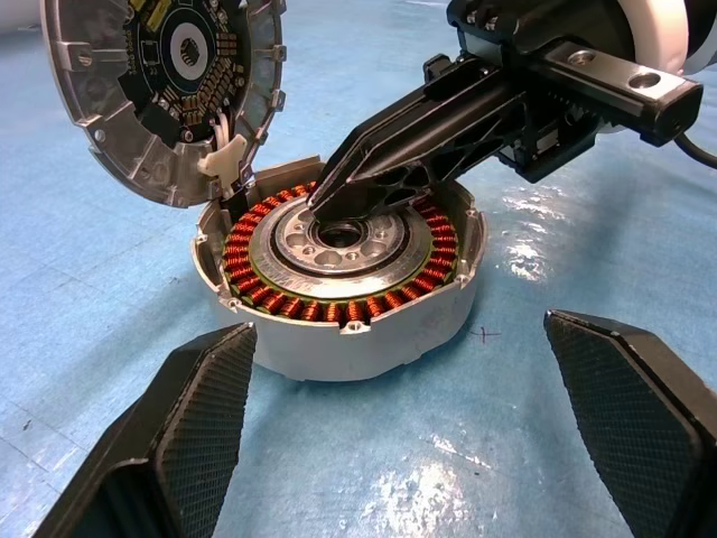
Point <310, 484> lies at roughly 107 mm from the camera.
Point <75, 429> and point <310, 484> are 66 mm apart.
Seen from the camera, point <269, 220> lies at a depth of 146 mm.
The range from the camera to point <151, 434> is 61 mm.
